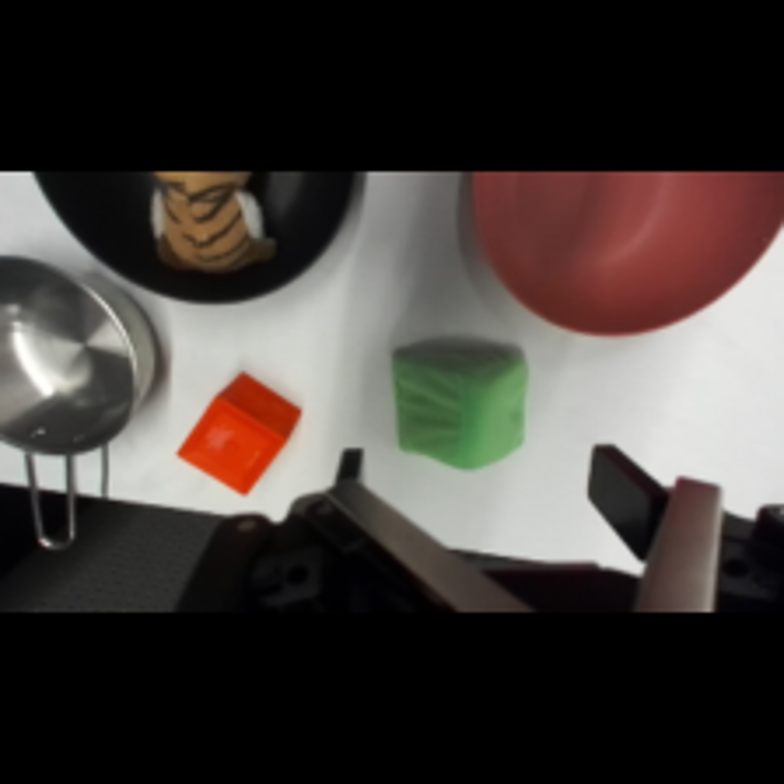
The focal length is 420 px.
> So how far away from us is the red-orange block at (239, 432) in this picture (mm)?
about 289 millimetres
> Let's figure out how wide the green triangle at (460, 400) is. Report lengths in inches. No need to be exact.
about 4 inches
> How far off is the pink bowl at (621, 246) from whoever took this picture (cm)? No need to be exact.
about 29 centimetres
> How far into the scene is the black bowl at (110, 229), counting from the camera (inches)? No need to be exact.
about 10 inches
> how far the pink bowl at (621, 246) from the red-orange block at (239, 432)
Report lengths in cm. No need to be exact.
about 29 centimetres
